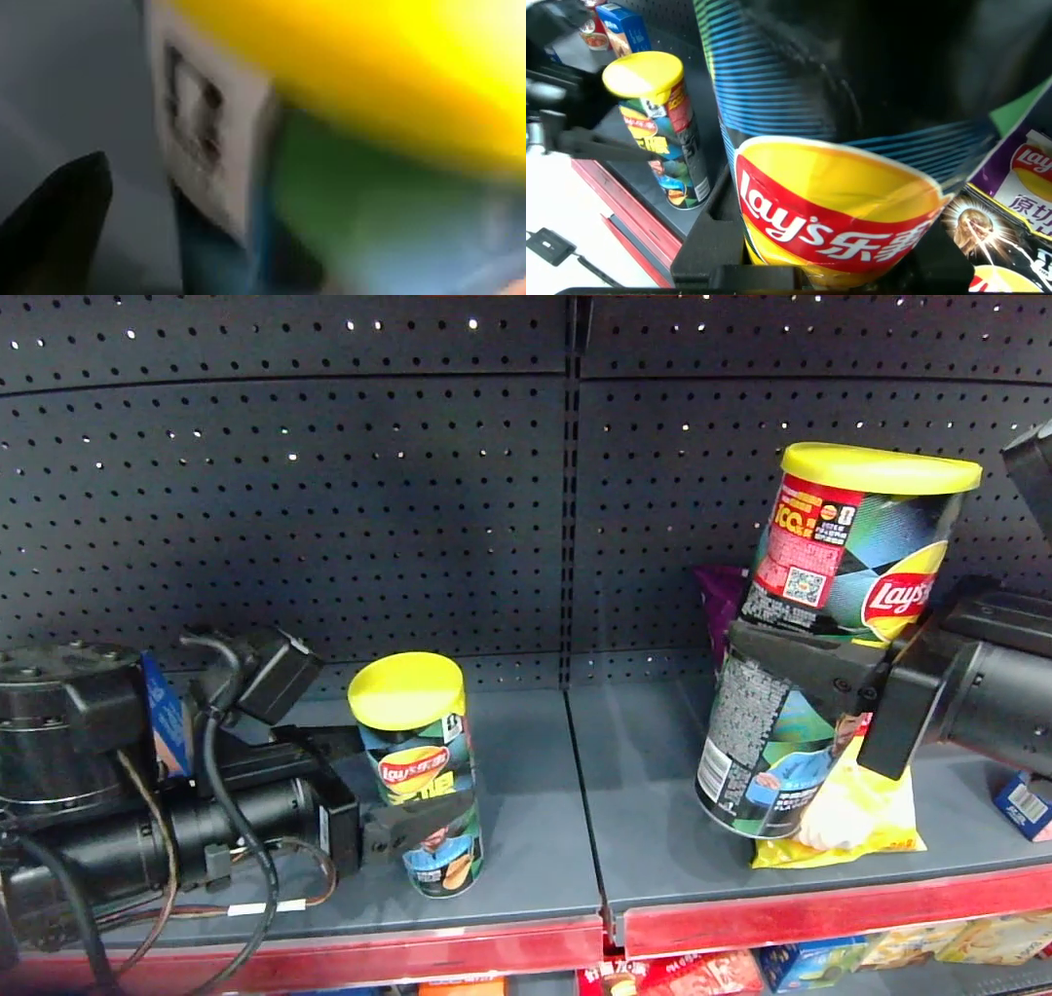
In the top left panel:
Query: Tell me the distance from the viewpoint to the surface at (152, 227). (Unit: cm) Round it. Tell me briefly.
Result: Along the camera's viewing axis, the surface at (152, 227) is 26cm out.
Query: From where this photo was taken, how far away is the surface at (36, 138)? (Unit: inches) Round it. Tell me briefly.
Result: The surface at (36, 138) has a depth from the camera of 11in.
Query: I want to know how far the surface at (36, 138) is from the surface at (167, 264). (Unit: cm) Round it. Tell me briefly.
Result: A straight line from the surface at (36, 138) to the surface at (167, 264) would be 8cm long.
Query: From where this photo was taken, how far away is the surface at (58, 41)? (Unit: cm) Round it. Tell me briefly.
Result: From the viewpoint of this photo, the surface at (58, 41) is 31cm away.
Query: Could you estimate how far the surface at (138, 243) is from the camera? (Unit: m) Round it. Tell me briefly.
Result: The z-distance from the camera to the surface at (138, 243) is 0.26m.
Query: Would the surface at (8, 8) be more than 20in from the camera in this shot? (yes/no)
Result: no
